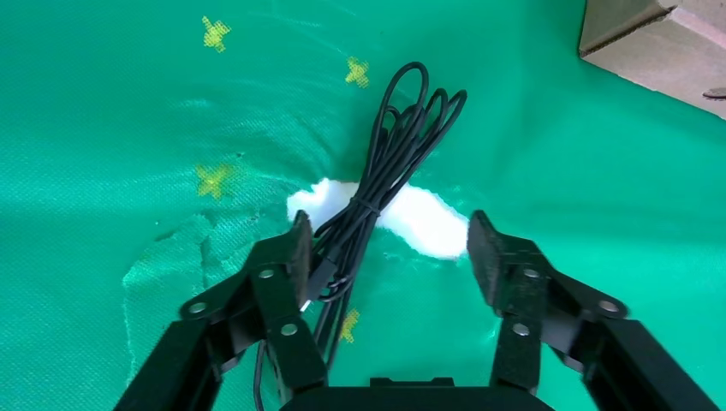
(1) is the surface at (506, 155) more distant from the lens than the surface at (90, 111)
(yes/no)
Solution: yes
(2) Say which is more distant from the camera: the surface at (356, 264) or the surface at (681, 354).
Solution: the surface at (681, 354)
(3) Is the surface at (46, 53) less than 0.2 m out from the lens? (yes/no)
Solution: yes
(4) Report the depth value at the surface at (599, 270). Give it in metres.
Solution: approx. 0.178 m
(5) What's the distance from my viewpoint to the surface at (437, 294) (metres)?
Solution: approx. 0.155 m
